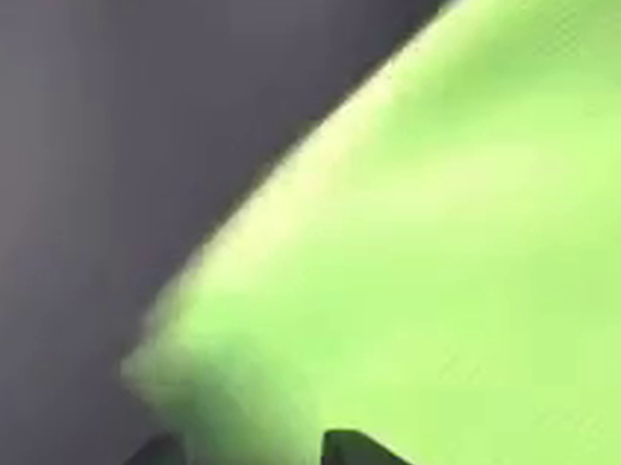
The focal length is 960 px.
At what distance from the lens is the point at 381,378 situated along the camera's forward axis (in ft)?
0.58

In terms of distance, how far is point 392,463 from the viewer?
97 millimetres

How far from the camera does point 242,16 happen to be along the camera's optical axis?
26.5 cm

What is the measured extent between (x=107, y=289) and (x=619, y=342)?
10.8cm

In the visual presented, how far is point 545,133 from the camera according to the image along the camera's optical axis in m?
0.20

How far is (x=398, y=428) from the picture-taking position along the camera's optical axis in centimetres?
17.4

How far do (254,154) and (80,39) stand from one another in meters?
0.08

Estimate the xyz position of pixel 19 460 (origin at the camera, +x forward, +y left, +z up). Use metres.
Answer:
(0.196, 0.062, -0.049)

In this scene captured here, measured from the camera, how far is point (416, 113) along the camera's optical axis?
0.20 meters

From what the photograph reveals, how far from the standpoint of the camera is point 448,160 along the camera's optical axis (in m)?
0.20

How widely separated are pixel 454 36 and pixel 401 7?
5.4 centimetres

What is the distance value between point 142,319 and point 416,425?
0.226 ft

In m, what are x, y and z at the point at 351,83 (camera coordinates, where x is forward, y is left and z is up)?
(0.240, -0.009, 0.036)

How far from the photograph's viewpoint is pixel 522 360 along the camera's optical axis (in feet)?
0.59

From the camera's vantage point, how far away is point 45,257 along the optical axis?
0.747 ft

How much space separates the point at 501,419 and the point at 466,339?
16mm

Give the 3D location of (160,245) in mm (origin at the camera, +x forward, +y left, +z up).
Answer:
(222, 35, -3)

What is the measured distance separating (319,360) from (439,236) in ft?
0.11
